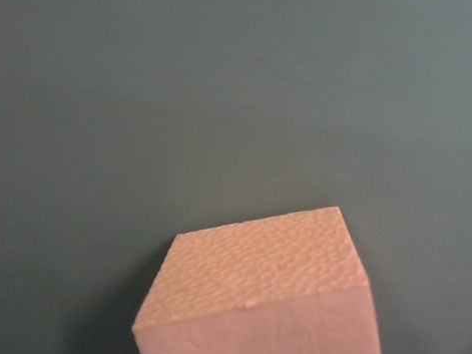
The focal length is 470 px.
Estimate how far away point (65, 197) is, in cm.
17.4
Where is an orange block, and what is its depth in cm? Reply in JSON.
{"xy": [260, 304], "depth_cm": 11.2}
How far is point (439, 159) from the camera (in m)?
0.165
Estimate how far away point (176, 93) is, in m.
0.164
